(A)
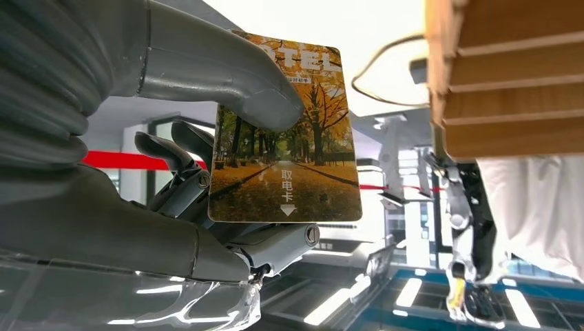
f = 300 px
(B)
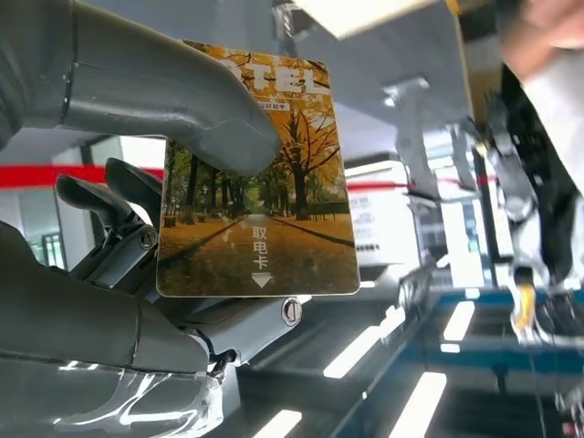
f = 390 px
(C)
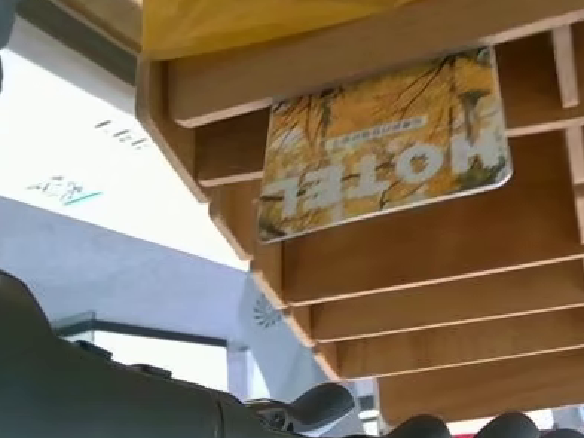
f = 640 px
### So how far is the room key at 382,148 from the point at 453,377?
15.7 cm.

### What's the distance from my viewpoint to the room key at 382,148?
13.9 cm.

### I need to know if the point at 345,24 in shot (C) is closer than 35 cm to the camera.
Yes.

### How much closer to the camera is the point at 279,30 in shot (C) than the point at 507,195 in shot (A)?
57.3 cm.

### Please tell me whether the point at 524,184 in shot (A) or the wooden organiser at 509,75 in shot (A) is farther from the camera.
The point at 524,184 in shot (A).

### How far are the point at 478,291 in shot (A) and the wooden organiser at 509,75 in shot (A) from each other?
225.7 cm.

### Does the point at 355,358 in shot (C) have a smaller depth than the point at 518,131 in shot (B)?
Yes.

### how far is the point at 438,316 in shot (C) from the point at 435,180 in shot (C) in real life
10.8 cm.

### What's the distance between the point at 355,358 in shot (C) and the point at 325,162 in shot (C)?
13.7 cm.

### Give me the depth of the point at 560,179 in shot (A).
68.6 cm.

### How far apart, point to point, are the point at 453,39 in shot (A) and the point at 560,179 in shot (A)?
78.7 cm.

